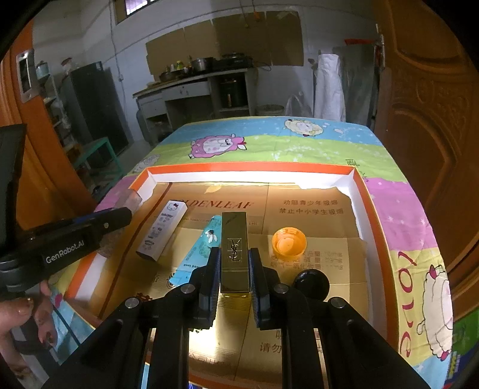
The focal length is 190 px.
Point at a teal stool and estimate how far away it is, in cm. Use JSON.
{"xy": [115, 160], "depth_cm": 136.1}
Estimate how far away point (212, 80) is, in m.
1.32
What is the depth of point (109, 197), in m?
0.28
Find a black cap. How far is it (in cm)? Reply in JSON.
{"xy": [311, 284], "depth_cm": 12.5}
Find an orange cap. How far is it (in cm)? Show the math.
Position in the image: (289, 244)
Edge pixels: (271, 245), (307, 243)
Apparent span = √((307 - 271)² + (245 - 243)²) = 36 px
Real span ≈ 3.2 cm
Distance from the camera = focal length · real span / apparent span = 190 · 3.2 / 36 = 16.9 cm
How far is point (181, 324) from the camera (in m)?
0.06
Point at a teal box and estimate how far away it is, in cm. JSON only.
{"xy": [201, 248], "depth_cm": 16.2}
